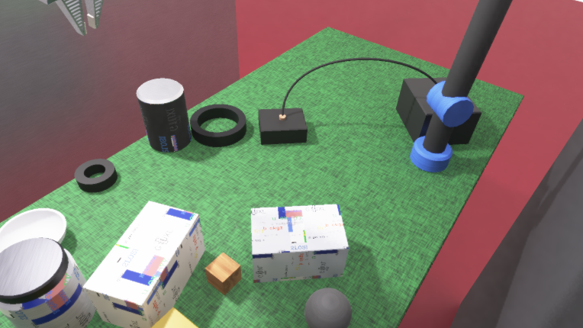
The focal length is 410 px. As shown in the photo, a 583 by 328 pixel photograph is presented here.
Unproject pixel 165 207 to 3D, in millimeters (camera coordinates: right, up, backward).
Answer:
(-162, -56, -528)

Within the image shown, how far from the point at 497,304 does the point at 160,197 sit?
0.63 meters

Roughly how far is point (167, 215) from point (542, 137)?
7.493 ft

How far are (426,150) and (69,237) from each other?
0.58 metres

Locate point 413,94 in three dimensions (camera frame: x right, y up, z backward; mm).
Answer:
(231, 132, -761)

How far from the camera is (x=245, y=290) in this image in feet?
1.74

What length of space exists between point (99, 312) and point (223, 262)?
0.15 meters

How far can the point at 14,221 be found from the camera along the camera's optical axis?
57.1cm

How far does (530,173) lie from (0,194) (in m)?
2.11

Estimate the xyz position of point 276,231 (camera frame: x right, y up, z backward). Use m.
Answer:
(-0.019, -0.087, -0.521)

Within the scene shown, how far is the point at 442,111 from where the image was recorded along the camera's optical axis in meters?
0.63

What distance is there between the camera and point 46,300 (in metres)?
0.42

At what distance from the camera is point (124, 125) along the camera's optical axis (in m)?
1.16

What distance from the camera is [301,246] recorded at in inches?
19.90

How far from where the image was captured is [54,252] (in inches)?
17.17

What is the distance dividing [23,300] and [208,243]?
0.758ft

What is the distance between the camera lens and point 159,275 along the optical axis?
0.45 meters

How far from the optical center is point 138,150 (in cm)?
72.5
